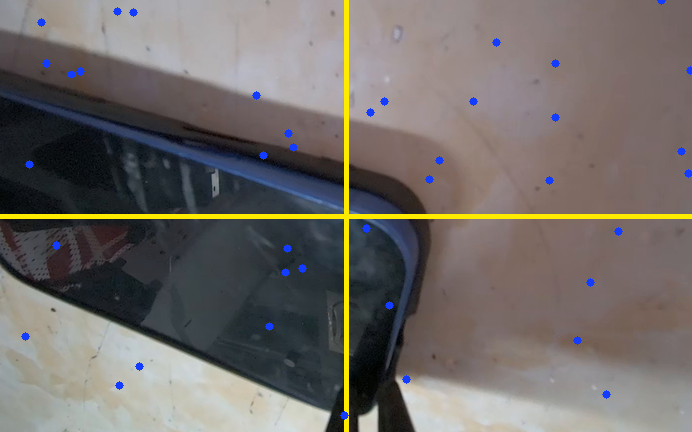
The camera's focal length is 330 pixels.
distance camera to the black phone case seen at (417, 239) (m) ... 0.072
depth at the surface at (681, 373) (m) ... 0.071
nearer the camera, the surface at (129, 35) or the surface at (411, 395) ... surface at (129, 35)
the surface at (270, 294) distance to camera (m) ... 0.087
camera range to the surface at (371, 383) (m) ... 0.089
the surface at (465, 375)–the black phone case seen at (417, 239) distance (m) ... 0.046
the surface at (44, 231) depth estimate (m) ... 0.108
